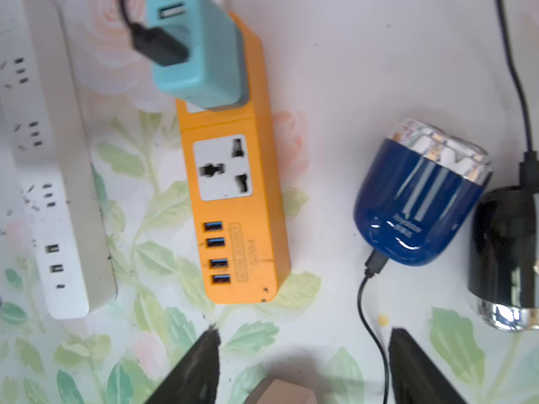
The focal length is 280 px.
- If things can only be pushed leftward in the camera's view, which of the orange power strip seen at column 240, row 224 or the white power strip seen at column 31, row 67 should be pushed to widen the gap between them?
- the white power strip
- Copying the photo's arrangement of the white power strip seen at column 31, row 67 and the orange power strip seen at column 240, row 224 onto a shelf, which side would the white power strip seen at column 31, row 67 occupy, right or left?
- left
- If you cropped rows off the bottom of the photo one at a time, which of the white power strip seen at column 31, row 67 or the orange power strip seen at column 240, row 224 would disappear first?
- the orange power strip
